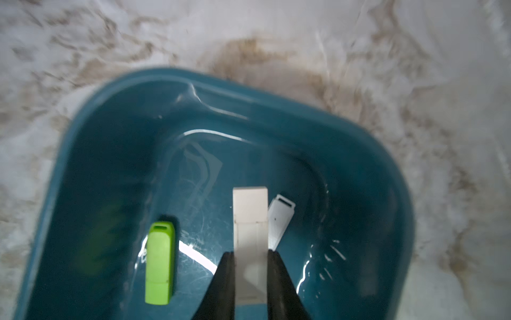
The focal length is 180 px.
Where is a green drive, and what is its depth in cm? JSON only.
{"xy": [160, 260], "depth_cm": 13.5}
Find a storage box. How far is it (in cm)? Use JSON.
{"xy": [359, 155], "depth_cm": 8.5}
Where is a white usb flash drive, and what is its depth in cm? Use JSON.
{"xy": [250, 216], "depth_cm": 8.8}
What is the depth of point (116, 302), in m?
0.138
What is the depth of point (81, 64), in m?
0.147
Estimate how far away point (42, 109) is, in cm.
14.8
